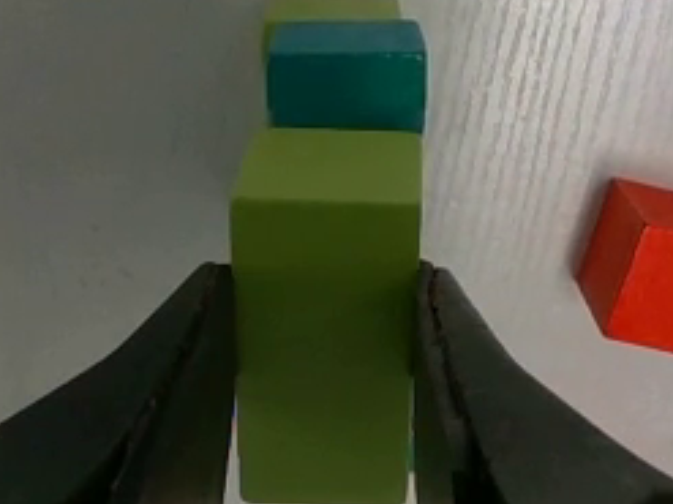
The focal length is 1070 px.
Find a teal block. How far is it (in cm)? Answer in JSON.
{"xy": [339, 72], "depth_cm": 15.9}
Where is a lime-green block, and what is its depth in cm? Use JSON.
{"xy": [328, 202], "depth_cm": 13.6}
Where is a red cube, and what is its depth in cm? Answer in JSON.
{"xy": [666, 265], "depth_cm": 20.2}
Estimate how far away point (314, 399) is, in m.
0.147
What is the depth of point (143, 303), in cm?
22.8
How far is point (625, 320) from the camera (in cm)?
20.6
